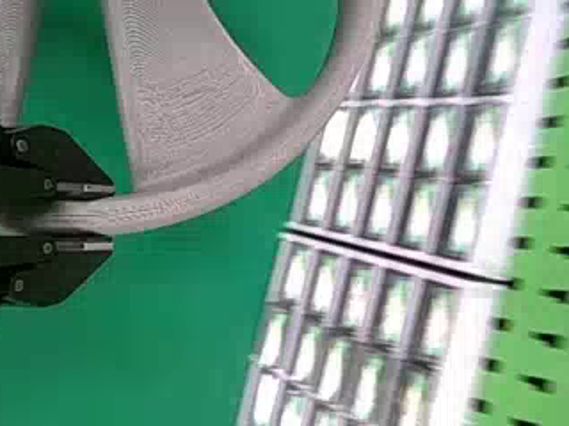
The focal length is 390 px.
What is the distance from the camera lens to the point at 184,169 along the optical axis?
0.158 meters

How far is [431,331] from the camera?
359mm

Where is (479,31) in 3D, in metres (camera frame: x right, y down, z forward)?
(0.192, -0.180, 0.387)

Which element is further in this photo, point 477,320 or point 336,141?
point 336,141

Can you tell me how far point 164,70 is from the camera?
5.89 inches

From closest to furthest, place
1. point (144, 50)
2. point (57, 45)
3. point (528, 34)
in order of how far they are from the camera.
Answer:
1. point (144, 50)
2. point (57, 45)
3. point (528, 34)

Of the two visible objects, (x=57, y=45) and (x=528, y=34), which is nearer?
(x=57, y=45)

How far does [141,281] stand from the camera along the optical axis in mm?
354

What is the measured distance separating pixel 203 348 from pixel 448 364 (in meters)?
0.249

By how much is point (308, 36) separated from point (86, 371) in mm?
436

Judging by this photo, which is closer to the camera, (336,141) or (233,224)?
(233,224)

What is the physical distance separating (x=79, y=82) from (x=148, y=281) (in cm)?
18.3

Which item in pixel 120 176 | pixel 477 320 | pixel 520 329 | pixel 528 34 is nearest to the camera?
pixel 120 176

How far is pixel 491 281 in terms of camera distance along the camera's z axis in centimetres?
42.3

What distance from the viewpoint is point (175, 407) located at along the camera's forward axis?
402 mm

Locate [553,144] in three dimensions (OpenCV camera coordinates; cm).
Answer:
(31.7, -8.1, 46.4)

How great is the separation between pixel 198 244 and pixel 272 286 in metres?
0.131

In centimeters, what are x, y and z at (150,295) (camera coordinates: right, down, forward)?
(-12.9, 7.9, 36.2)

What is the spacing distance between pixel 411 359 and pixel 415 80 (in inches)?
11.38

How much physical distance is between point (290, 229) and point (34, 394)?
31.5cm

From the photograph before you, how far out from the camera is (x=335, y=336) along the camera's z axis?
414 mm

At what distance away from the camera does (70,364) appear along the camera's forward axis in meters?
0.315

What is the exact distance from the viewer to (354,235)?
434 millimetres
